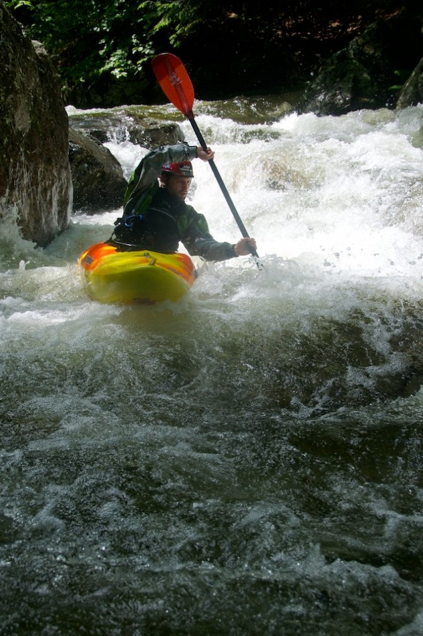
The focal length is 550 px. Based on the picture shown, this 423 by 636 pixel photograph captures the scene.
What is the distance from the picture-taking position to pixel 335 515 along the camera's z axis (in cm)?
187

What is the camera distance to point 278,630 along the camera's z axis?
1.36 m

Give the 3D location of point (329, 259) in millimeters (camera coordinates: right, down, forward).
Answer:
(1089, -536, 5213)

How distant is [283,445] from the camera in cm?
233

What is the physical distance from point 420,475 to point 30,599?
147 cm

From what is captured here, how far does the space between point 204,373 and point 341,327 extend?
110 cm

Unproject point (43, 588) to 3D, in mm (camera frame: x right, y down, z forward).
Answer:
(-472, 758, 1483)

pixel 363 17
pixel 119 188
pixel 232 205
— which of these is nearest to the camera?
pixel 232 205

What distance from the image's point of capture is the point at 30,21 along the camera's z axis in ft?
45.6

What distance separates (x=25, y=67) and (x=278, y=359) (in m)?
3.94

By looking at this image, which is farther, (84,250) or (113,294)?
(84,250)

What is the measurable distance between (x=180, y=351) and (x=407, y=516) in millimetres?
1740

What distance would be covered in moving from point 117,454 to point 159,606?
0.84 m

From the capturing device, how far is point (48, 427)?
239cm

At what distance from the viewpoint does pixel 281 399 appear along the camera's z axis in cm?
280

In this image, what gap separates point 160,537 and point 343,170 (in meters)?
6.00

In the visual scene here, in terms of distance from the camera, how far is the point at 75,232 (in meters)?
6.30

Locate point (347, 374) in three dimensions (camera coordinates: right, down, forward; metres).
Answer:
(0.75, 0.31, 3.06)

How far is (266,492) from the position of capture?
200 centimetres

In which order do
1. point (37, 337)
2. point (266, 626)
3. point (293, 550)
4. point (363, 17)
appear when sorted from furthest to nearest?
point (363, 17) > point (37, 337) > point (293, 550) > point (266, 626)

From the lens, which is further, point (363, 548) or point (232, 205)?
point (232, 205)

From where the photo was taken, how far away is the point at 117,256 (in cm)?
404

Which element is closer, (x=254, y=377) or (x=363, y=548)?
(x=363, y=548)
